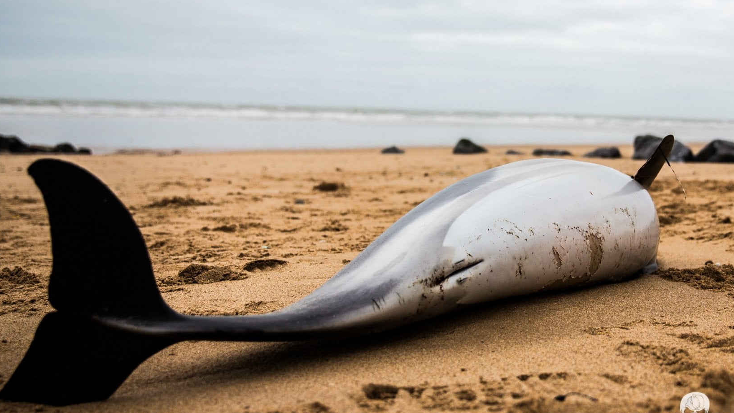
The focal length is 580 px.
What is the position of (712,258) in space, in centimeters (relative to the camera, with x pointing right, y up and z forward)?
(226, -34, 383)

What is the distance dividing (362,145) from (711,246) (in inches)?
526

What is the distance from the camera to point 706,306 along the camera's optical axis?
9.44ft

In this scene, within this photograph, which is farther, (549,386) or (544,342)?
(544,342)

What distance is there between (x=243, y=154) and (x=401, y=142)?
6651mm

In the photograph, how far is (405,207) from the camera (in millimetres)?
6015

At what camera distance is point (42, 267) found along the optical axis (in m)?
3.71

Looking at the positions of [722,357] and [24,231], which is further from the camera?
[24,231]

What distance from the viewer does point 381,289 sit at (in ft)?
7.46

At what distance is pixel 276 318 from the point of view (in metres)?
2.07

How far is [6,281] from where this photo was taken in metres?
3.40

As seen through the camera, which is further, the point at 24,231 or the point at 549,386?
the point at 24,231

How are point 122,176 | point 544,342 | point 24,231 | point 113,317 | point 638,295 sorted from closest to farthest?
1. point 113,317
2. point 544,342
3. point 638,295
4. point 24,231
5. point 122,176

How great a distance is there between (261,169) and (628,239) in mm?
7335

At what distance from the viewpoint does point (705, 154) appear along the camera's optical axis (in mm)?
10505

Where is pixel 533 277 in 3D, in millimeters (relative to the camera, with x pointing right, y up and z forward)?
(770, -329, 2701)

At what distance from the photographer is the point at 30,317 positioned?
282cm

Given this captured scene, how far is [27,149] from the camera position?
487 inches

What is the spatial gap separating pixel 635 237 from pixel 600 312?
1.81ft

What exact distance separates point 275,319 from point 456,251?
84 centimetres

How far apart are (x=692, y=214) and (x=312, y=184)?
4476 millimetres

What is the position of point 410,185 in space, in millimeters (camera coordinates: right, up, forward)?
(567, 277, 7626)

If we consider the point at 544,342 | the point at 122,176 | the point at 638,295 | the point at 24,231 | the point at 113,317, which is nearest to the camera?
the point at 113,317
